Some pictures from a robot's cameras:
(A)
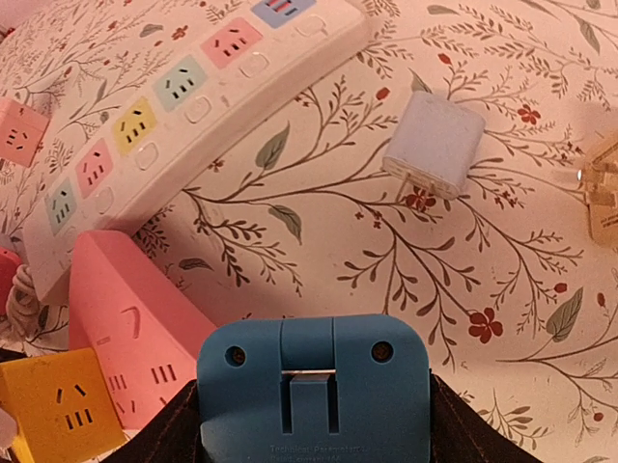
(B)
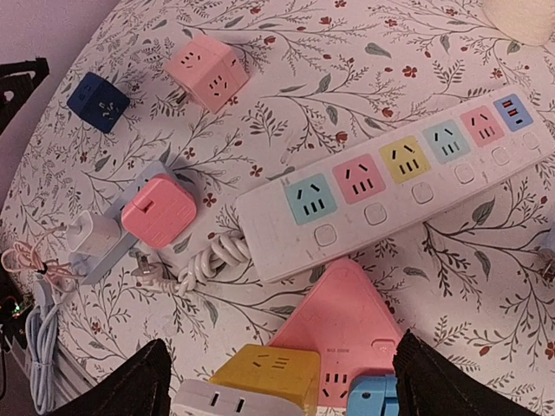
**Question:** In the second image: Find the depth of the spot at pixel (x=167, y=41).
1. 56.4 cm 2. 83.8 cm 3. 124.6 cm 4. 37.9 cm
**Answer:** 4. 37.9 cm

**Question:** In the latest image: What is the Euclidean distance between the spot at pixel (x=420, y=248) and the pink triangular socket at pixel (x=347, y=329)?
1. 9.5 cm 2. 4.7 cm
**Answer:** 1. 9.5 cm

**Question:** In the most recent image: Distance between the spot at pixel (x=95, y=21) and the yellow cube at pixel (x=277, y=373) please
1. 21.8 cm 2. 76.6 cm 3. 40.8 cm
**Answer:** 2. 76.6 cm

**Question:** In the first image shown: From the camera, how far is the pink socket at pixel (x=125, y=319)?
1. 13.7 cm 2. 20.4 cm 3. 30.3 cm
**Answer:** 1. 13.7 cm

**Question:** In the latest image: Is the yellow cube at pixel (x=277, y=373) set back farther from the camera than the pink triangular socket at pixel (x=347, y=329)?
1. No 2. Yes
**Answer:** 1. No

